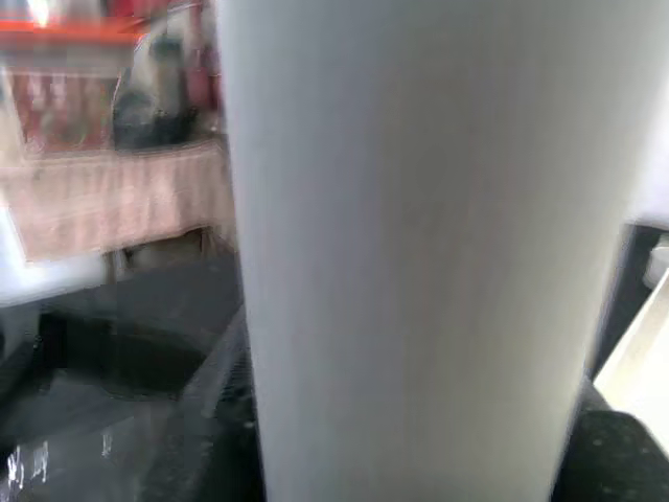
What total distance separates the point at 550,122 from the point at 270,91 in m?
0.030

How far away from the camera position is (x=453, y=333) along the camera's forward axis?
0.052m

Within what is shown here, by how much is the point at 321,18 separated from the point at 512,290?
0.037m

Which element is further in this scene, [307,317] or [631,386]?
[631,386]

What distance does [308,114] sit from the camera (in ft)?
0.151

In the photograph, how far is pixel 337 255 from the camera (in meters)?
0.050

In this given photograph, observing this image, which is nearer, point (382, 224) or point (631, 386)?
point (382, 224)

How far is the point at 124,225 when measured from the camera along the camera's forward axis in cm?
78.9

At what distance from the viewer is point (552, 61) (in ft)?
0.138

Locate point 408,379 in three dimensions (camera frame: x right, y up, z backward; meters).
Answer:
(0.009, -0.017, -0.054)

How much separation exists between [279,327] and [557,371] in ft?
0.125

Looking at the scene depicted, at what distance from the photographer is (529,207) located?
0.047m

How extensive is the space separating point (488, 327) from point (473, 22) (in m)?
0.034

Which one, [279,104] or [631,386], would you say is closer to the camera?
[279,104]

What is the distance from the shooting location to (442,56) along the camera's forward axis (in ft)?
0.137

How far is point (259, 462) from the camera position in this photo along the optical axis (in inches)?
2.52

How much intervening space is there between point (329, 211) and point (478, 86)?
20 mm

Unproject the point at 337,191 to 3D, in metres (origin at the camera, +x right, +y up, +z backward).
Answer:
(0.000, 0.006, -0.048)

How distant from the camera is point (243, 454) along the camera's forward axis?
6.2 centimetres

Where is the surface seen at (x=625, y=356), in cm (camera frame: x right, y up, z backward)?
(18.0, -6.7, -26.1)
